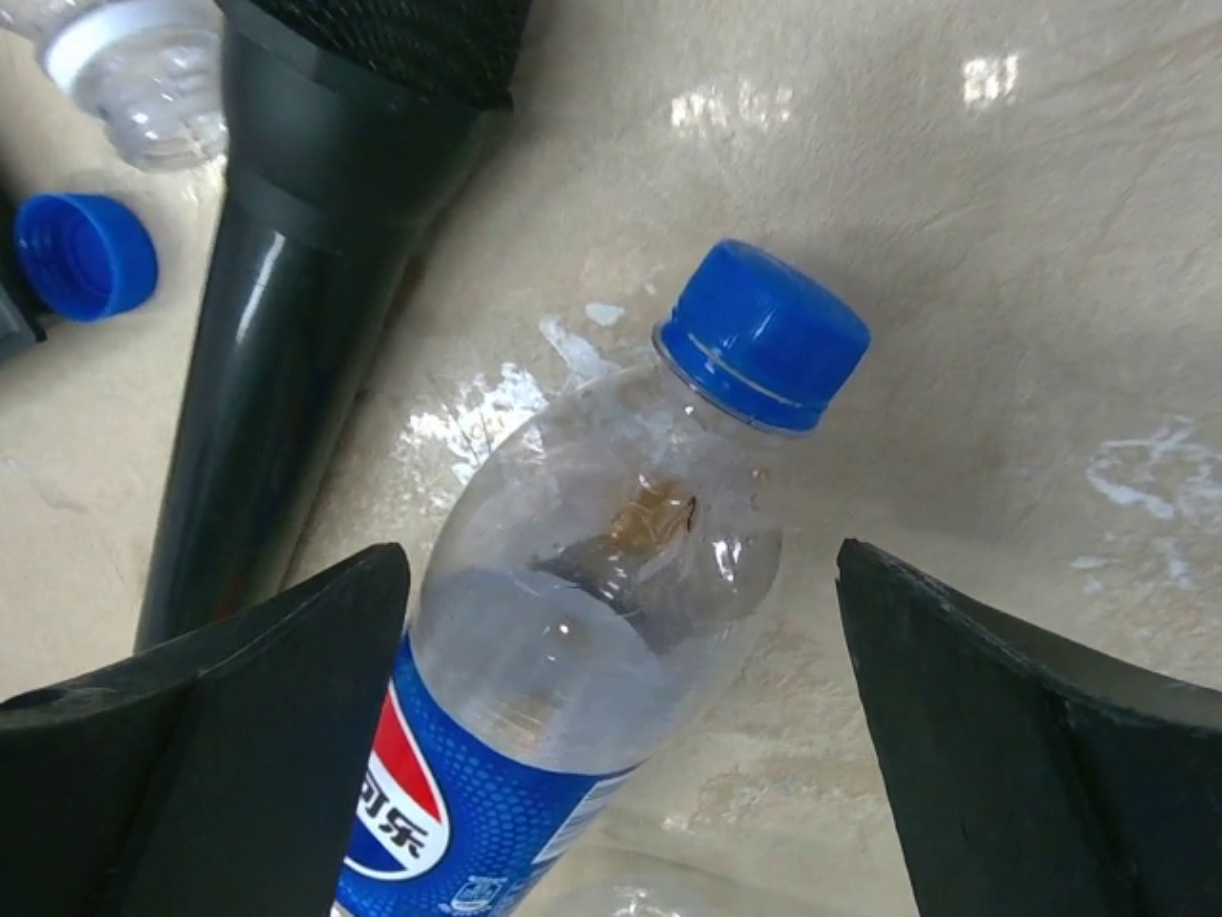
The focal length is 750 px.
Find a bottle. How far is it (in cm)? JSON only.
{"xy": [600, 577], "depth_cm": 12.8}
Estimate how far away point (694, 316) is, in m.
0.117
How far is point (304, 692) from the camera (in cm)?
10.3
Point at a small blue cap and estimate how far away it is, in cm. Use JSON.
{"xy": [86, 256], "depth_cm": 19.0}
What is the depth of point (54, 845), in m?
0.060
